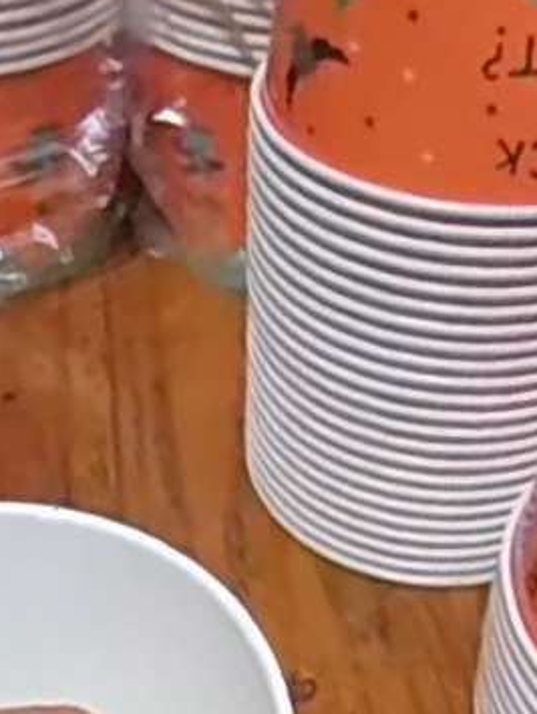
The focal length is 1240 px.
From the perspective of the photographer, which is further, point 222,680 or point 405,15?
point 405,15

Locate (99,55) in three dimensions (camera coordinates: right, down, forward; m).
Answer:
(-0.080, -0.144, 0.599)

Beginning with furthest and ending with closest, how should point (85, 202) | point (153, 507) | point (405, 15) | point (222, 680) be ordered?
1. point (85, 202)
2. point (153, 507)
3. point (405, 15)
4. point (222, 680)

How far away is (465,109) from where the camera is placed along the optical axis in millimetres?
392

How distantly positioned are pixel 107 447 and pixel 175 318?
10.1 centimetres

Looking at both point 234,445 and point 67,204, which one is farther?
point 67,204

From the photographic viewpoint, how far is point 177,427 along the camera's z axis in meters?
0.580

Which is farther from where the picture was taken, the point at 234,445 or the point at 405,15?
the point at 234,445

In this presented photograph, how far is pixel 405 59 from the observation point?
389 mm

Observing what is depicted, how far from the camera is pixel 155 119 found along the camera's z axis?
60.7 centimetres

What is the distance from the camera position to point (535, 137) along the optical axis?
0.394m

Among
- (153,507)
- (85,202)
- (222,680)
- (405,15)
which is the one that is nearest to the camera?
(222,680)

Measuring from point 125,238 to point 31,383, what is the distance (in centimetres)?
12.4

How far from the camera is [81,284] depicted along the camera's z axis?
2.177 ft

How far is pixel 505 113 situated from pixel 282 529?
218 millimetres

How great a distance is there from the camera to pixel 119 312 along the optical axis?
2.130ft

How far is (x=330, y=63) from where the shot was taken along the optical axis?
40.9cm

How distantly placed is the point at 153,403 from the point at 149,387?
0.013m

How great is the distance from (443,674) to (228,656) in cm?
17.4

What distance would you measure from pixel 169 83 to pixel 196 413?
0.160 m

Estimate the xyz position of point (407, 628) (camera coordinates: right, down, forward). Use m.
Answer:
(0.055, 0.108, 0.494)

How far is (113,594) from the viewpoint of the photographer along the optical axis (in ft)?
1.126

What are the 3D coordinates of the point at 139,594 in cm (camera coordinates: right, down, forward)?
(-3.5, 6.4, 34.0)
